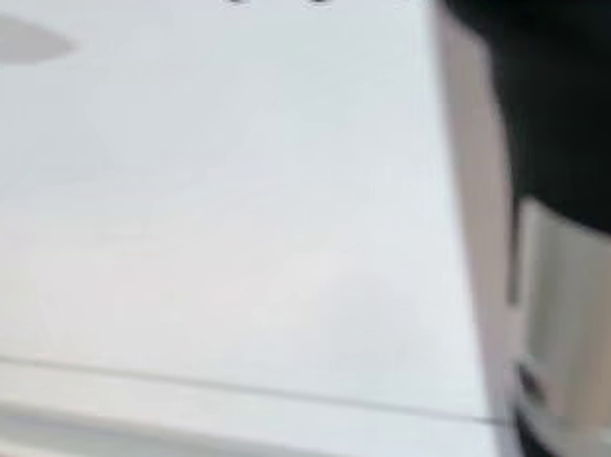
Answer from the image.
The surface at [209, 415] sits 20.5 in from the camera.
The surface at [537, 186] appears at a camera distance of 2.7 in.
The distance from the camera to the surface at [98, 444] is 22.6 in.
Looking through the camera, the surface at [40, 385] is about 23.6 in away.
